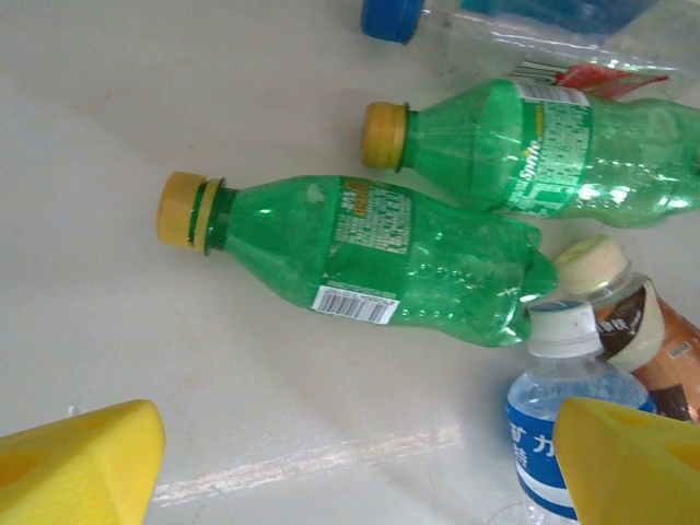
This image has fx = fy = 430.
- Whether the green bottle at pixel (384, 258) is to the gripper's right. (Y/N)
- Y
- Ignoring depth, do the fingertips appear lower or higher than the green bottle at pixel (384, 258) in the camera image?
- In the camera image, the fingertips appear lower than the green bottle at pixel (384, 258).
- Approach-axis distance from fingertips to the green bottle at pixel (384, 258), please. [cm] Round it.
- 7 centimetres along the approach axis.
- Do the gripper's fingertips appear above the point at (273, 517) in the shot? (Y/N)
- Y.
